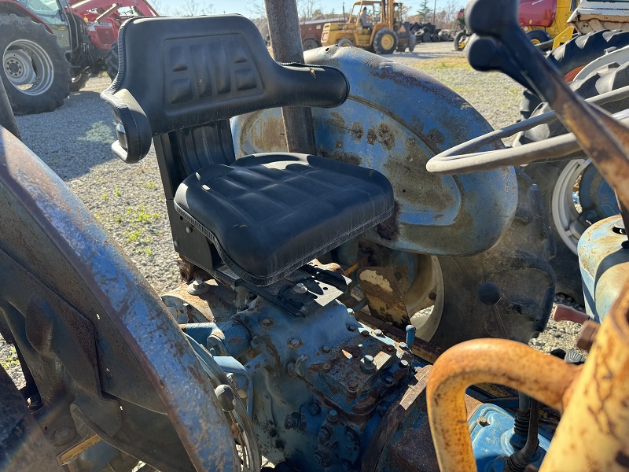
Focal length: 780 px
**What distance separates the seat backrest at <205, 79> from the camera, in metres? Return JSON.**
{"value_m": 1.75}

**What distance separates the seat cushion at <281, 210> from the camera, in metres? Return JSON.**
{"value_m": 1.55}

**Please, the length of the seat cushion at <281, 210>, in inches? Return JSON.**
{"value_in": 17}

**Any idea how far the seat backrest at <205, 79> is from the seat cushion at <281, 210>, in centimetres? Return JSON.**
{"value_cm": 40}

